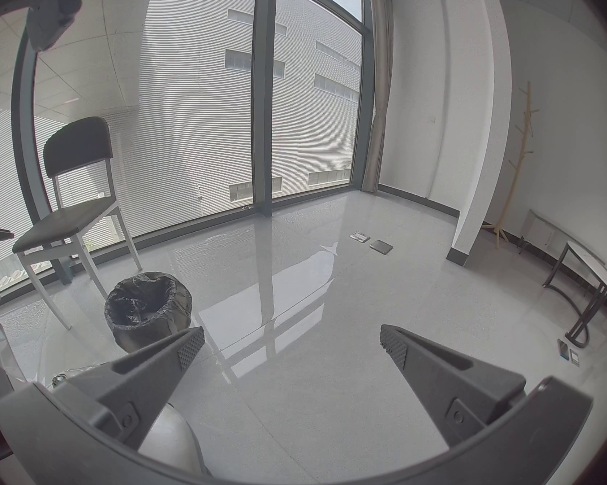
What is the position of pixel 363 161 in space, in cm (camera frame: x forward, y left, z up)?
(220.7, -77.1, 102.7)

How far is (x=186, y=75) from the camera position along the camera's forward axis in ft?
2.507

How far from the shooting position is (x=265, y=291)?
0.809m

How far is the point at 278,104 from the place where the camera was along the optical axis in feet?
4.149

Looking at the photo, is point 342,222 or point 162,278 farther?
point 342,222

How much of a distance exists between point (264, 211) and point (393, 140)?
193.2 centimetres

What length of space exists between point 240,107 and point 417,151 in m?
2.053

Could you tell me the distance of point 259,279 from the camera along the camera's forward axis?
2.843 feet

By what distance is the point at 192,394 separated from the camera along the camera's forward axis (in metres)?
0.403

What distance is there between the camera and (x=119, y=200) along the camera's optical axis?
0.802 m

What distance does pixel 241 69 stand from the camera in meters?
0.968

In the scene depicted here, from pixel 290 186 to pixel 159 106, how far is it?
1244mm

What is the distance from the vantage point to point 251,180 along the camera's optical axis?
1434 millimetres

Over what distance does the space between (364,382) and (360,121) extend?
251.4cm

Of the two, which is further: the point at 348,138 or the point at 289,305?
the point at 348,138

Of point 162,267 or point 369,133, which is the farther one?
point 369,133

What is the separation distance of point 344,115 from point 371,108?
1.264 ft

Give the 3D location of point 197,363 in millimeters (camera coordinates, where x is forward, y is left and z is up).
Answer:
(490, 340, -400)

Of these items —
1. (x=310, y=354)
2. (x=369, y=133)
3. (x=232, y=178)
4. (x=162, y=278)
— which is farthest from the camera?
(x=369, y=133)

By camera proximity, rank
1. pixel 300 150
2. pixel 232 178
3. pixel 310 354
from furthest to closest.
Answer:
pixel 300 150, pixel 232 178, pixel 310 354

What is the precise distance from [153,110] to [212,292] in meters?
1.112

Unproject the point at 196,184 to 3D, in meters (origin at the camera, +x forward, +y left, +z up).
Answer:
(1.135, 0.740, 0.403)

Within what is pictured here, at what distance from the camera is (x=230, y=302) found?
73.0 centimetres
